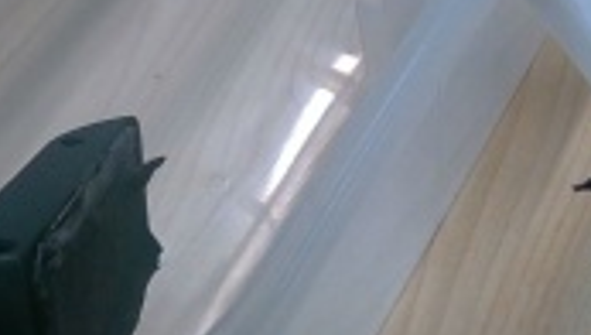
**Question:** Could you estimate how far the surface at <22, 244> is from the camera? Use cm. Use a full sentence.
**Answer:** The camera is separated from the surface at <22, 244> by 7.3 cm.

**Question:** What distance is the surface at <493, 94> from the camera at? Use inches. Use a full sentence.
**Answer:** In camera coordinates, the surface at <493, 94> has a depth of 9.6 in.

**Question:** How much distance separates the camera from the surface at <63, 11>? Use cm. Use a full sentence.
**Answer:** Relative to the camera, the surface at <63, 11> sits at a depth of 29.6 cm.

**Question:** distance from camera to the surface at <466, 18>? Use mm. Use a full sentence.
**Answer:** The distance from the camera to the surface at <466, 18> is 148 mm.

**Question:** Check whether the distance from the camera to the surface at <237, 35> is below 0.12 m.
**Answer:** no

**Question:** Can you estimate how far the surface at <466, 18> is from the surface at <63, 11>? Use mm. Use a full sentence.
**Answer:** The distance from the surface at <63, 11> to the surface at <466, 18> is 196 mm.

